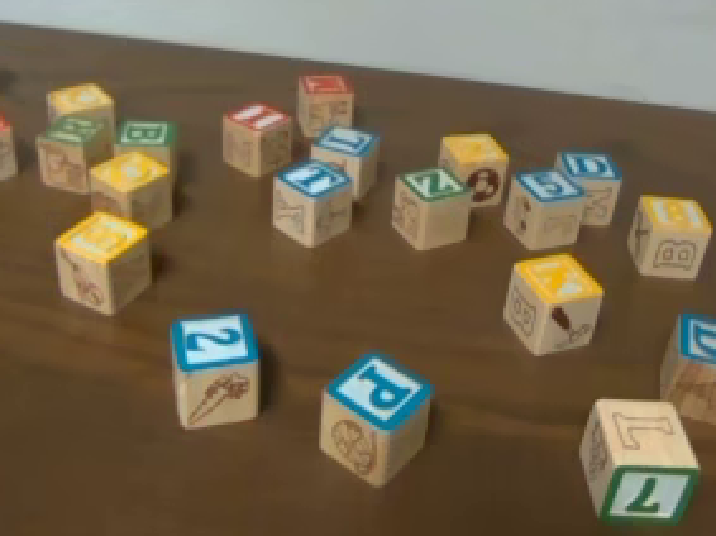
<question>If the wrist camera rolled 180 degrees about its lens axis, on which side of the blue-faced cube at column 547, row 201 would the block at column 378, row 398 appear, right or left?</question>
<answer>right</answer>
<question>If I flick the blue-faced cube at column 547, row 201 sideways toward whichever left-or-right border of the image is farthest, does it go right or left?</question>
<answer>left</answer>
